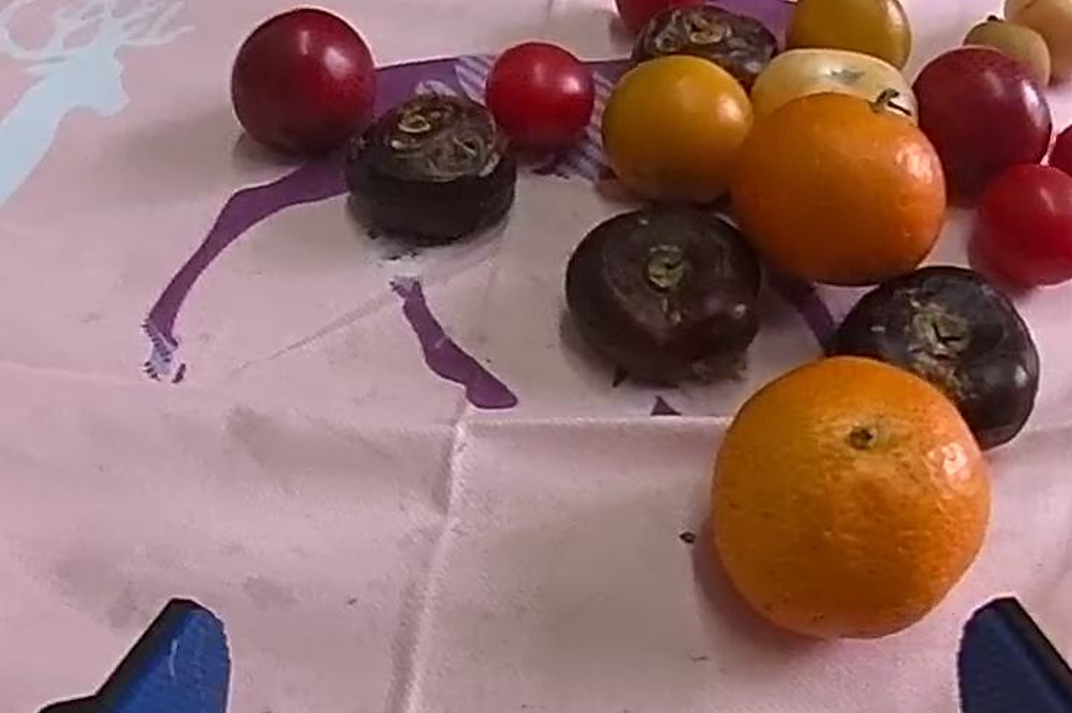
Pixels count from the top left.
If the image were rotated 90 degrees clockwise, would the dark brown fruit near [946, 326] be above or below the dark purple fruit near [663, 287]?
below
Reading the image from its right edge, does the dark brown fruit near [946, 326] come later than the dark purple fruit near [663, 287]?
no
